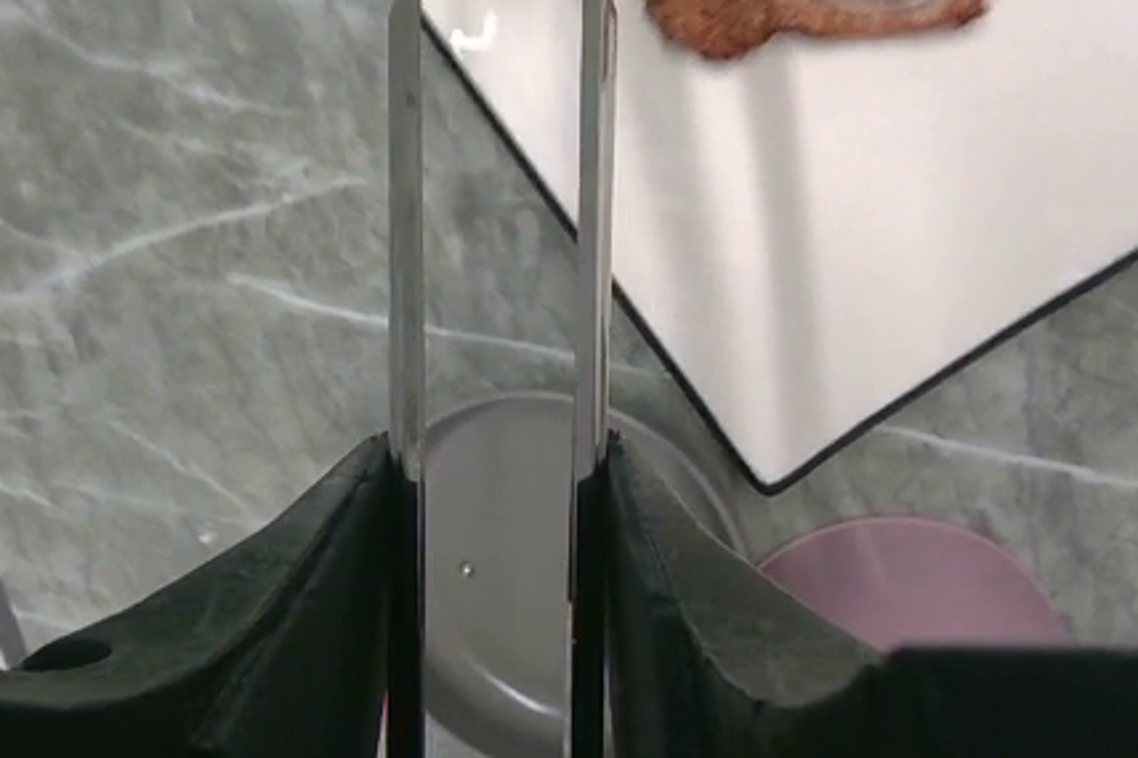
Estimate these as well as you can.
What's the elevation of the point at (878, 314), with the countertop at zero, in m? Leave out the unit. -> 0.017
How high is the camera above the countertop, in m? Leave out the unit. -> 0.278
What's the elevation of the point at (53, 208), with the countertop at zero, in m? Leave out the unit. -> 0.000
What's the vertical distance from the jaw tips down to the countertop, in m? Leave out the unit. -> 0.142
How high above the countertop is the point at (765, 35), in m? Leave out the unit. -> 0.018
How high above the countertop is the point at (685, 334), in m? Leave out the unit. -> 0.020
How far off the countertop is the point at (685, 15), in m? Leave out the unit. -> 0.017
